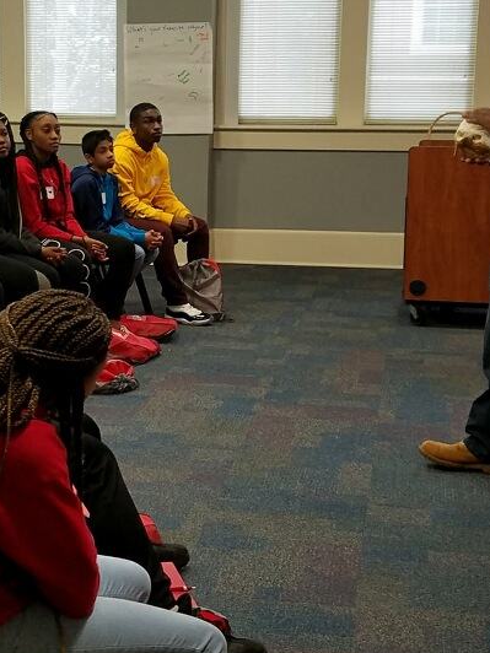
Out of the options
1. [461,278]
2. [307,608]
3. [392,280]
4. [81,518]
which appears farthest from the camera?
[392,280]

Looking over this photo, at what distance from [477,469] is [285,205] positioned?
14.8 feet

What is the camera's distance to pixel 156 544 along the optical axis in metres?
3.02

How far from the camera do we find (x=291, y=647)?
2684 millimetres

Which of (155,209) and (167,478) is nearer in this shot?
(167,478)

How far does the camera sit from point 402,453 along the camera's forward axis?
408 centimetres

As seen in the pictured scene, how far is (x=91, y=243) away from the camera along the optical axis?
18.1 feet

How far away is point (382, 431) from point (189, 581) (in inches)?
59.3

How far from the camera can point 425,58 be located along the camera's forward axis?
7.89 m

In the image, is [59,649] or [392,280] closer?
[59,649]

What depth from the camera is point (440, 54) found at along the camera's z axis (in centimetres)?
787

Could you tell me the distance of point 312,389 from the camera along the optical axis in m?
4.90

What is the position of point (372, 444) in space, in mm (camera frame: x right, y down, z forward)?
(461, 428, 4164)

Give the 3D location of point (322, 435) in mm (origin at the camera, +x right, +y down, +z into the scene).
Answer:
(287, 404, 4272)

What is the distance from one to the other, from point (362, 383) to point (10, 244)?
5.63ft

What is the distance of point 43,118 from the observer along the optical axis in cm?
547

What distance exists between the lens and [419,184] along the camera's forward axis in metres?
6.02

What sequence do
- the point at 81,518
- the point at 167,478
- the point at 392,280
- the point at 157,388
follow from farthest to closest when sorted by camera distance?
the point at 392,280
the point at 157,388
the point at 167,478
the point at 81,518

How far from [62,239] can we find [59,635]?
12.9 feet

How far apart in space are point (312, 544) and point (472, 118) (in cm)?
142

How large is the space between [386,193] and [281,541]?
5.12m

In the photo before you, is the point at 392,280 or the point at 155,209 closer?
the point at 155,209

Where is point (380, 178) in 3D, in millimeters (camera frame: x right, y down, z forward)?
(956, -1050, 8049)
